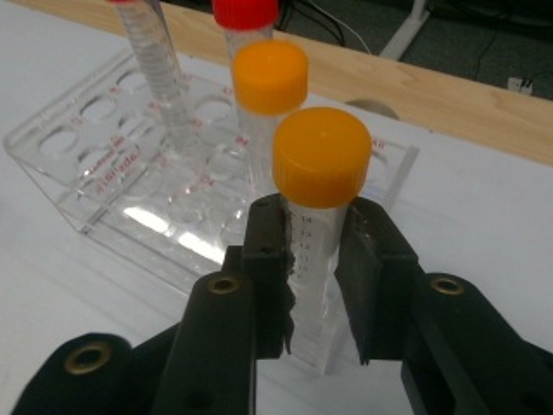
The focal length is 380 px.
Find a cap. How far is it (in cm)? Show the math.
Location: (320, 135)
Opposite edges: (322, 108), (322, 208)
Size in pixels = 208 - 108 = 100 px
Physical size ≈ 2.0 cm
Distance = focal length * physical size / size in pixels = 380 * 2.0 / 100 = 7.6 cm
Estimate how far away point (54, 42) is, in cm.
33.9
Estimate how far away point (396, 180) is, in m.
0.140
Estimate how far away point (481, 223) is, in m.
0.211
